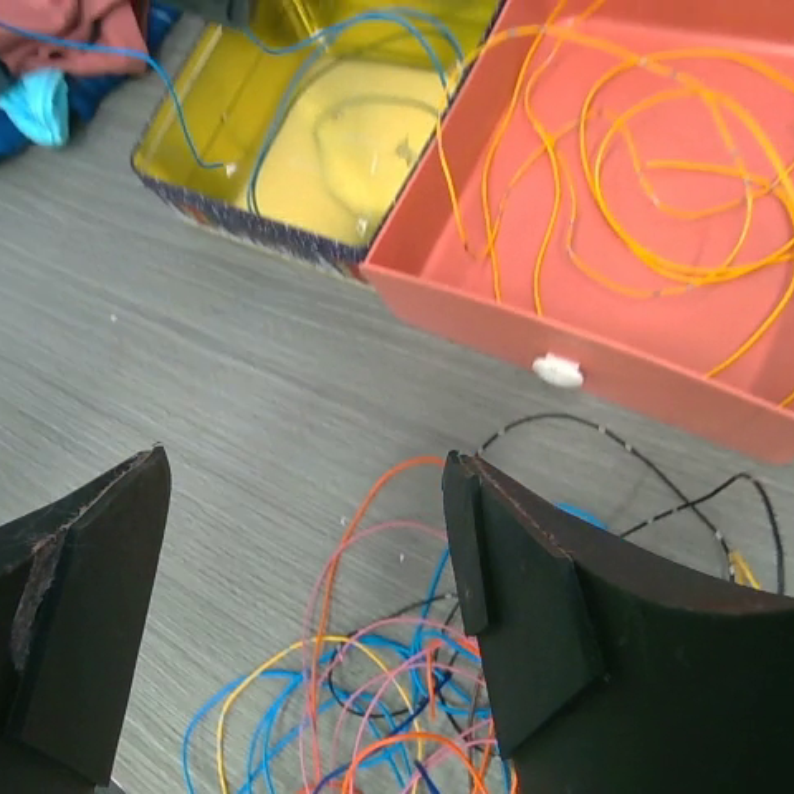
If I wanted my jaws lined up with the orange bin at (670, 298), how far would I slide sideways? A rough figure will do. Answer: right by 6 in
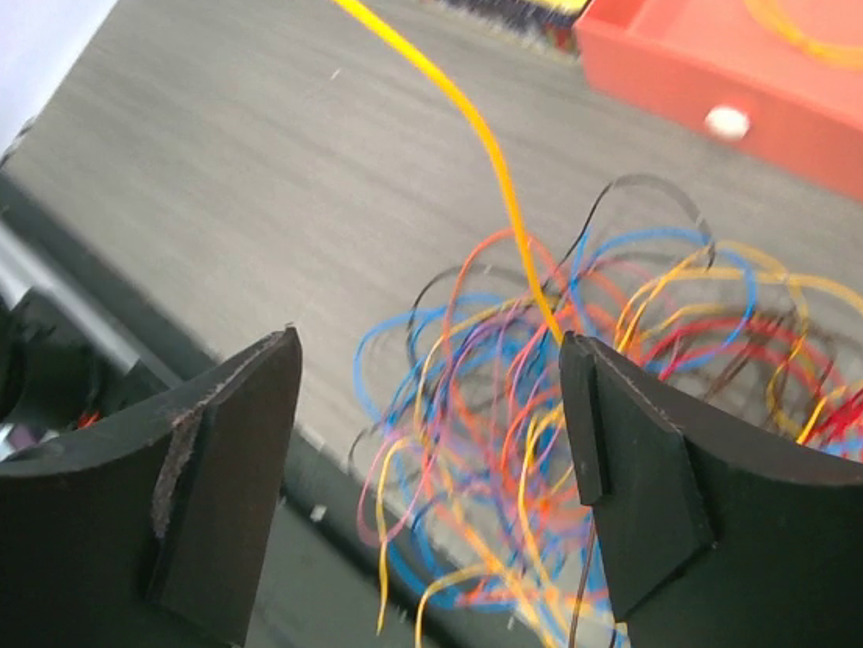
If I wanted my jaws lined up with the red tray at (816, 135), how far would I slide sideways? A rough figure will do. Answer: right by 7 in
